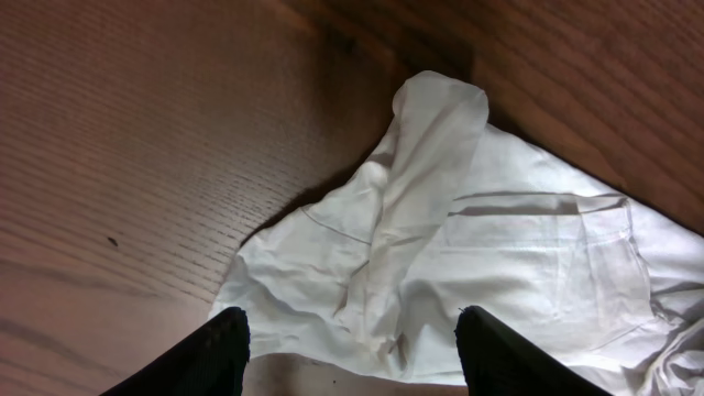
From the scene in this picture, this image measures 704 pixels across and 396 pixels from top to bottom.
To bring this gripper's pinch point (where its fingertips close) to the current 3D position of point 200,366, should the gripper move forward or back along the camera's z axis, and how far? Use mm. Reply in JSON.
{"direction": "back", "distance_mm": 27}

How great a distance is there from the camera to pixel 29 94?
188mm

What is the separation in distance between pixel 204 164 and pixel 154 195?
0.114 ft

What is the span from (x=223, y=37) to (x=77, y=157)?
0.11 metres

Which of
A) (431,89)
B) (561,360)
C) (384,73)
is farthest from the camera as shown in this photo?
(561,360)

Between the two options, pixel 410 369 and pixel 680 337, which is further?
pixel 680 337

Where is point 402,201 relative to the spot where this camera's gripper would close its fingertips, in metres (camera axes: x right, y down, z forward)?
(0.026, -0.032, 0.092)

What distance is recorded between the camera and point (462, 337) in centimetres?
9.5

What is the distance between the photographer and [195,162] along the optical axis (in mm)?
206

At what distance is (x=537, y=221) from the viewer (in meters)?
0.22

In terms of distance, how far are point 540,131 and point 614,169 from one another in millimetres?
61

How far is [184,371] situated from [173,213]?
170 mm

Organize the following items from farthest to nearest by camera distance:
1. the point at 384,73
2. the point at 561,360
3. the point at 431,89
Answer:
the point at 561,360 > the point at 384,73 > the point at 431,89

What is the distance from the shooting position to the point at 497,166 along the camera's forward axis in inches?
8.43

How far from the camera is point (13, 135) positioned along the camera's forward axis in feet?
0.63

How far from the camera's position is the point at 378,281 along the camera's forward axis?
0.20m

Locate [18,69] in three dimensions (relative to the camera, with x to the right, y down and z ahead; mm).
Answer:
(-176, -67, 185)

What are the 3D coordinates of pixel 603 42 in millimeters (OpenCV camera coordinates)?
(150, -94, 213)

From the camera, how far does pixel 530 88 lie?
21.5 centimetres

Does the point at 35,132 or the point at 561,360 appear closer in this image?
the point at 35,132

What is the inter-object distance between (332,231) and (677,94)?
0.772ft

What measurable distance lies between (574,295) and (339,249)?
5.94 inches

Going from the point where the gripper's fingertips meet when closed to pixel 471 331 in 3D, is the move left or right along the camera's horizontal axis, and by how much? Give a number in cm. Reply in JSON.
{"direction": "right", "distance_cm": 2.9}

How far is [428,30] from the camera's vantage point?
201mm

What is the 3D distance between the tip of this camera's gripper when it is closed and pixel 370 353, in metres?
0.15

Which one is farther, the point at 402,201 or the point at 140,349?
the point at 140,349

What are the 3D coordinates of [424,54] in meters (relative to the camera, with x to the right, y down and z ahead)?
(0.040, -0.082, 0.204)
